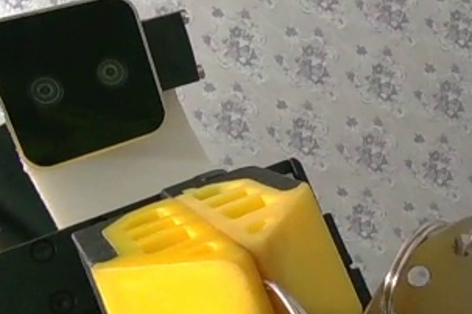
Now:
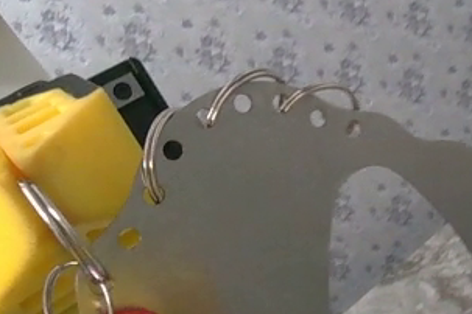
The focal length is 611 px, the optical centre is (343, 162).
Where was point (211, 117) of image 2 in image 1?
moved
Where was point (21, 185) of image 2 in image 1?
moved
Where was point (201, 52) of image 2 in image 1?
[293, 133]
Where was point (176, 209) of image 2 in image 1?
moved
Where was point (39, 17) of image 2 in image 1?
hidden
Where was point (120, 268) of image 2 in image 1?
moved
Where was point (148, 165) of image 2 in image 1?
moved
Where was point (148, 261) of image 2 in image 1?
moved
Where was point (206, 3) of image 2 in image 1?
[302, 87]
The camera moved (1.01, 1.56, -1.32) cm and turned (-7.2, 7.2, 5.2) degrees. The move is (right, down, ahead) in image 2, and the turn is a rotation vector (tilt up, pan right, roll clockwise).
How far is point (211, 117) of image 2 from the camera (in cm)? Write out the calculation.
Same point in image 1: it moved, so can't triangulate
Estimated depth ≈ 13.1 cm
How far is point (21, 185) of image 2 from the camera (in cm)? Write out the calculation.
Same point in image 1: it moved, so can't triangulate
Estimated depth ≈ 11.0 cm
